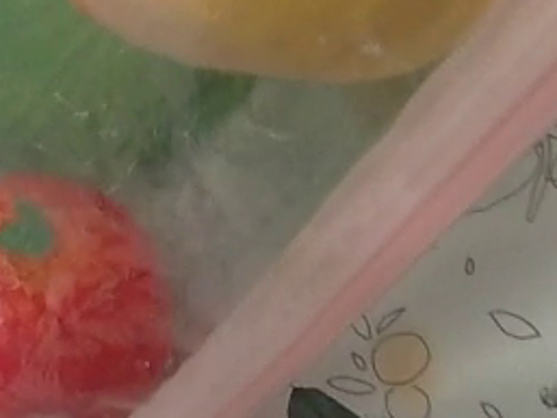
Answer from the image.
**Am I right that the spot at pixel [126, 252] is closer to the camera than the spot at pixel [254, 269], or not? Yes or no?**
Yes

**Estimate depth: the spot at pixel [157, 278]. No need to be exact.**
Approximately 179 millimetres.

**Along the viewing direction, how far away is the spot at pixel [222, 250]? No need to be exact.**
Roughly 214 millimetres from the viewpoint.

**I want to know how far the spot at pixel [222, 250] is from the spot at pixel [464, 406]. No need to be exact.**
Close to 70 millimetres.

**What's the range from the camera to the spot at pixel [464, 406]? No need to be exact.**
That's 177 millimetres.

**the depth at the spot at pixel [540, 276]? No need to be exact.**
175 millimetres, roughly.

